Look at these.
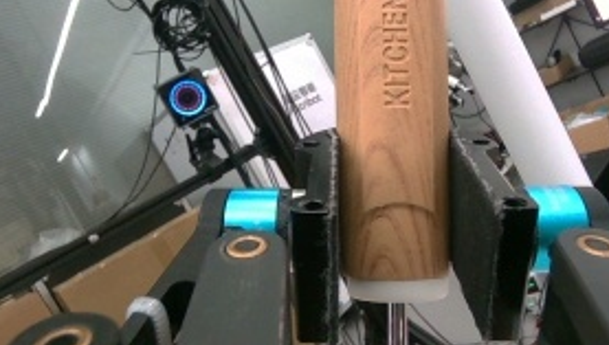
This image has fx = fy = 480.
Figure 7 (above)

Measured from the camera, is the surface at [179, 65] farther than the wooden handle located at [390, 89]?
Yes
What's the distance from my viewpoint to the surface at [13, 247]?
About 2.47 m
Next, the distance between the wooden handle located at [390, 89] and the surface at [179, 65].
About 1.38 m
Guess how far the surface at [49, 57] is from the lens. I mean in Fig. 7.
About 2.66 m
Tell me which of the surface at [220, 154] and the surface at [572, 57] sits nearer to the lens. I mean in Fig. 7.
The surface at [220, 154]
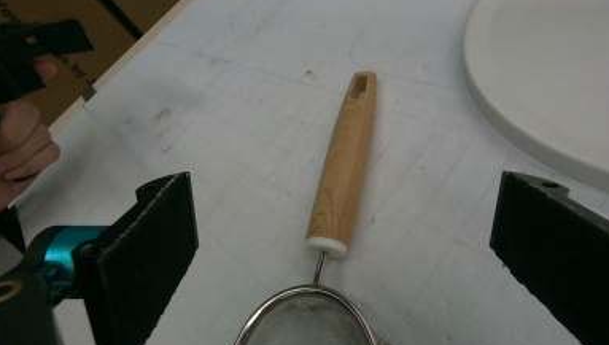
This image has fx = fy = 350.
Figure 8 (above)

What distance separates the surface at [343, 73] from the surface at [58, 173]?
About 0.32 m
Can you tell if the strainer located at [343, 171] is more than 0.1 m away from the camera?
Yes
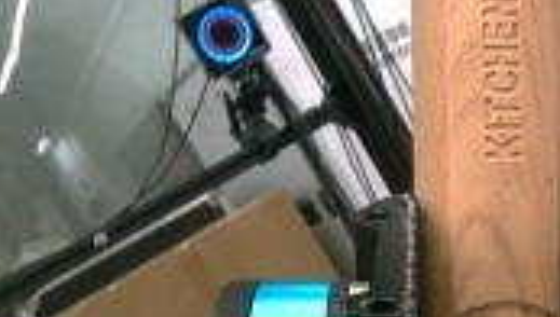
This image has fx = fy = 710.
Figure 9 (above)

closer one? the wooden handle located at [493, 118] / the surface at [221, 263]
The wooden handle located at [493, 118]
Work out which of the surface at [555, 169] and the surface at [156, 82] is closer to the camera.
The surface at [555, 169]
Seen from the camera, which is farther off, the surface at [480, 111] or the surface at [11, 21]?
The surface at [11, 21]
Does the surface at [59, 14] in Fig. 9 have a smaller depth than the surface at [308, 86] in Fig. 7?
No
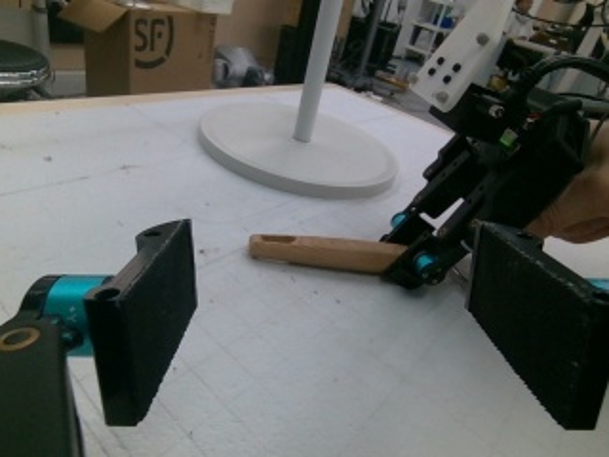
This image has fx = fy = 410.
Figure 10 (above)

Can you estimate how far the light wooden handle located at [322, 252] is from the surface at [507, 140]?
About 0.12 m
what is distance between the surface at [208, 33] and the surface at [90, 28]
About 0.52 m
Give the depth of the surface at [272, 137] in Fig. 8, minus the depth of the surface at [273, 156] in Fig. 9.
-1.19 m
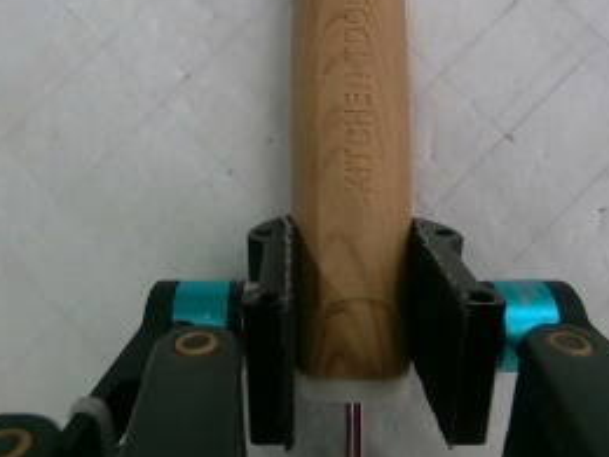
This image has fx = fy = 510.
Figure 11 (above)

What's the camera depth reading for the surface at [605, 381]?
About 0.06 m
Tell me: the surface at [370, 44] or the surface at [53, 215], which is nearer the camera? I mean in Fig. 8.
The surface at [370, 44]
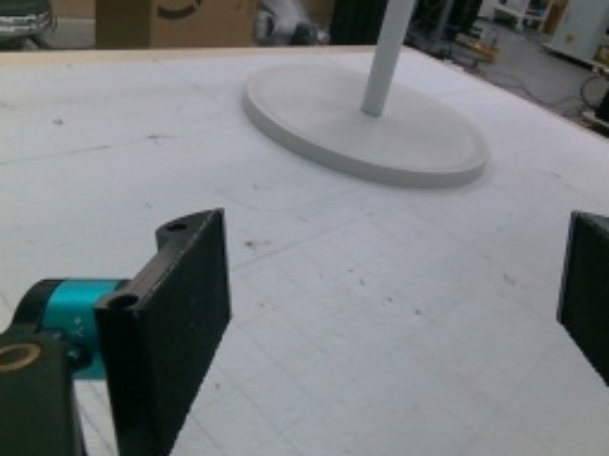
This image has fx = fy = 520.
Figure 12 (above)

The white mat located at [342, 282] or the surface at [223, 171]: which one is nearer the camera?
The white mat located at [342, 282]
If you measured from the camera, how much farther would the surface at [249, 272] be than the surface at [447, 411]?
About 0.05 m
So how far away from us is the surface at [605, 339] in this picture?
About 0.09 m
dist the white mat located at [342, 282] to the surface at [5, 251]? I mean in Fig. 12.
About 0.15 m
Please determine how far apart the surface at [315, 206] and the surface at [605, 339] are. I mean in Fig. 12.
About 0.23 m
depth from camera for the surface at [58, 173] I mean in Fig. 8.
About 0.37 m
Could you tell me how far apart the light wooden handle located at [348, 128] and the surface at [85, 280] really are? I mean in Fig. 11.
About 0.07 m
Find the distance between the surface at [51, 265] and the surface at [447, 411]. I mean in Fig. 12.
About 0.17 m
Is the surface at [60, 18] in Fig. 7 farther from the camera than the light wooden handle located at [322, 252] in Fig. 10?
Yes
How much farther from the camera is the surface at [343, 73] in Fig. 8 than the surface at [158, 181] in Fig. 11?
0.14 m
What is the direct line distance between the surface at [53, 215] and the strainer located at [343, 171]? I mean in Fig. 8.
About 0.29 m
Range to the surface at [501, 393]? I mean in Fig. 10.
About 0.22 m
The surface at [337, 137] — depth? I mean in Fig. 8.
About 0.19 m
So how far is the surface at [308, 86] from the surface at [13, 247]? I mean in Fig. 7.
About 1.66 m
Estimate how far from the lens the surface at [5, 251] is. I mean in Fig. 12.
About 0.23 m
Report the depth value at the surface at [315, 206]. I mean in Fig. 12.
About 0.31 m
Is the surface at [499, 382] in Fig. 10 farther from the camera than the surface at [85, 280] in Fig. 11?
Yes
